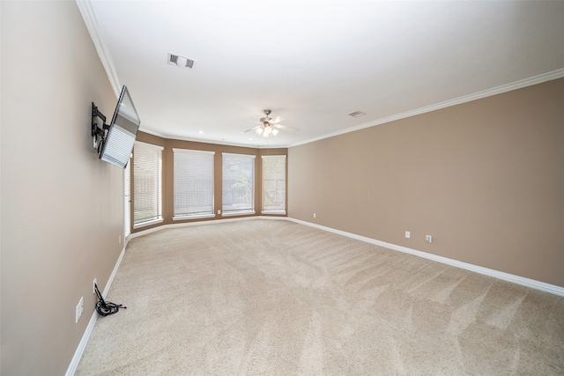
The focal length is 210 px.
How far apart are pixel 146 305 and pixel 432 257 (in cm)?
422

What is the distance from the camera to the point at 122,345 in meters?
1.72

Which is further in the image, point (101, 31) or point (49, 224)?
point (101, 31)

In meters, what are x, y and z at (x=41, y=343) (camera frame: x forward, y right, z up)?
(1.10, -1.24, -0.81)

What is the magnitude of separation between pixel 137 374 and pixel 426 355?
7.00 feet

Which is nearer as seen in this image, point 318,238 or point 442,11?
point 442,11

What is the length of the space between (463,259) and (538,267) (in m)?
0.76

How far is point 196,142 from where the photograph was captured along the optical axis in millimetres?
6305

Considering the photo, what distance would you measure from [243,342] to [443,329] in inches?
70.9

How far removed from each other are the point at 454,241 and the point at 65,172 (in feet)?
15.4

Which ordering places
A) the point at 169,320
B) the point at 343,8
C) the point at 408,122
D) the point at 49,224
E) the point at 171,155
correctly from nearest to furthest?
1. the point at 49,224
2. the point at 343,8
3. the point at 169,320
4. the point at 408,122
5. the point at 171,155

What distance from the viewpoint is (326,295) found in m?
2.49

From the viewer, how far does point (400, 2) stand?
1.55 metres

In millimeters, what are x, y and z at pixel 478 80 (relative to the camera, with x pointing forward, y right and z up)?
(2689, 2486, 1363)

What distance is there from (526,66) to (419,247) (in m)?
2.82

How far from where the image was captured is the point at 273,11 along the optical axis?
163 cm

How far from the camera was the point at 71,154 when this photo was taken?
1481 millimetres

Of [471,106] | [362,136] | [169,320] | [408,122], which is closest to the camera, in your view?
[169,320]

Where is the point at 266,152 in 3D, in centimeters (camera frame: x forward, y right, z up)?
(736, -54, 122)

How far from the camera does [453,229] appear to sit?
3375 mm

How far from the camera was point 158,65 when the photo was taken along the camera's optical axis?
7.81ft

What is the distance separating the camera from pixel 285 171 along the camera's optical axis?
23.9 ft
